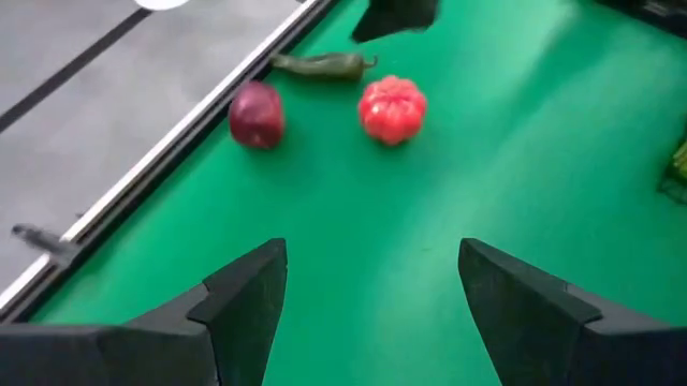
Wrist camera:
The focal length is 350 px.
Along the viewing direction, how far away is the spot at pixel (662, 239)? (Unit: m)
0.403 m
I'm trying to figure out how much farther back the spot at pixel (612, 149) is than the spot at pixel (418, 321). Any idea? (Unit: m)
0.082 m
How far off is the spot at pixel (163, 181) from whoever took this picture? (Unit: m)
0.420 m
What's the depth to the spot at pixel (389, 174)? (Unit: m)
0.428 m
